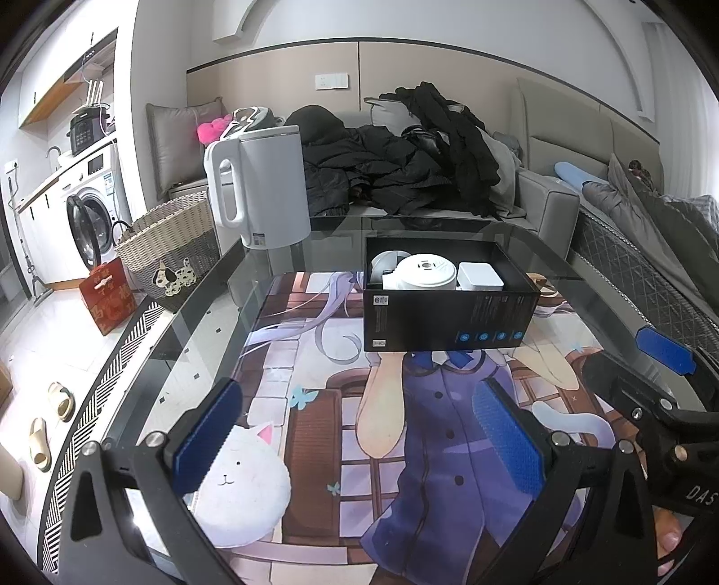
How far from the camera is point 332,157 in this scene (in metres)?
0.983

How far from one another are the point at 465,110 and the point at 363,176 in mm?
793

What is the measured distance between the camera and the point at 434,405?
0.721 ft

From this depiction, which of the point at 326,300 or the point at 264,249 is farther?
the point at 264,249

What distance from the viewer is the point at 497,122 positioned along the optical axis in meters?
1.206

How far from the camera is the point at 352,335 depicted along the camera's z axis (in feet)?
0.973

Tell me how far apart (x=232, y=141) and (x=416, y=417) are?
0.472 metres

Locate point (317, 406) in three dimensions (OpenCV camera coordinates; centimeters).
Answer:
(-3.4, 9.2, 22.2)

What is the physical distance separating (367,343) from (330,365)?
4.2 cm

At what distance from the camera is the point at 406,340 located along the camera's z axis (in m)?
0.265

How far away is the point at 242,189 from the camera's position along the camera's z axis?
1.418 feet

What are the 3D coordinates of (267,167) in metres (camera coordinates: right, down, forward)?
(-0.155, -0.226, 0.417)

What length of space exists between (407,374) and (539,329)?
0.189 meters

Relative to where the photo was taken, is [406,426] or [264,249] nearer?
[406,426]

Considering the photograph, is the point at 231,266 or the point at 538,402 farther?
the point at 231,266

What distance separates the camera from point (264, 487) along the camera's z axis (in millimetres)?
158

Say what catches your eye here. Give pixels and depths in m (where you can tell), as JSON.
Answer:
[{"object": "open black box", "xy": [450, 315], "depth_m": 0.245}, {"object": "white kettle", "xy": [265, 189], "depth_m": 0.439}, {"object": "big anime-print mat", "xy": [315, 405], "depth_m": 0.223}, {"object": "white round gadget", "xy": [425, 272], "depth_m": 0.242}, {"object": "glass table", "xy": [211, 288]}, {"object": "white square block", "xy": [479, 277], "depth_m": 0.307}]

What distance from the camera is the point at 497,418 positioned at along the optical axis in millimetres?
83
